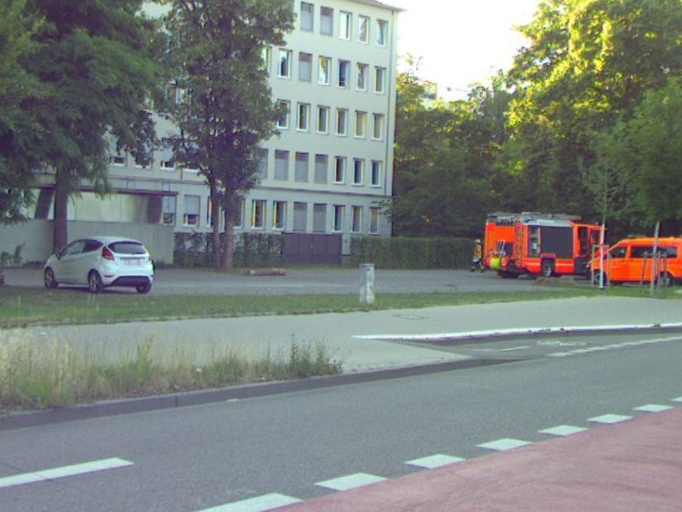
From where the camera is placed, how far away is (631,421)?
9.11 m

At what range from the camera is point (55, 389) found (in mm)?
8343

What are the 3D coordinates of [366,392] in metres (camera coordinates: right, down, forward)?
(0.25, 1.43, 10.48)

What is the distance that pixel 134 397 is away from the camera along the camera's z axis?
8793mm

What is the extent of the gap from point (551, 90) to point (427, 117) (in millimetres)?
20172

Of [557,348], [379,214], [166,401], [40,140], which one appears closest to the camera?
[166,401]

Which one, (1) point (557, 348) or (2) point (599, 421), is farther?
(1) point (557, 348)

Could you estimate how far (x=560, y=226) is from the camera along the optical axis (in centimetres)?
4974

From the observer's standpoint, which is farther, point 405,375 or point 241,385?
point 405,375

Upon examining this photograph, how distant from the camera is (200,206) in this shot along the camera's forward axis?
56936 mm

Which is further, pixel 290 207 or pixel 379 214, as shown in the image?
pixel 379 214

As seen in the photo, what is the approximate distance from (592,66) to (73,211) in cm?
3548

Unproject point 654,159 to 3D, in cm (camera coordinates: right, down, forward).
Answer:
(956, -293, 3199)

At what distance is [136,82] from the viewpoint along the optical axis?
883 inches

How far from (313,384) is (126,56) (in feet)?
41.2

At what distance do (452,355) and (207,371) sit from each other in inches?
182

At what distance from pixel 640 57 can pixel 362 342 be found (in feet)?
163

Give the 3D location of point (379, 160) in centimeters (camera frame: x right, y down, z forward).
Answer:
(250, -658, 6875)

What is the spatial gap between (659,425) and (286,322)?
8.23 metres

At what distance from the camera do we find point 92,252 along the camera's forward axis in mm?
23641

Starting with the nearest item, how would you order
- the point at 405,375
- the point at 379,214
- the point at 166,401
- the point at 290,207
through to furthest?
the point at 166,401, the point at 405,375, the point at 290,207, the point at 379,214

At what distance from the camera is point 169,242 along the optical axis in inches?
1728

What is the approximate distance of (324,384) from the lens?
1093 centimetres
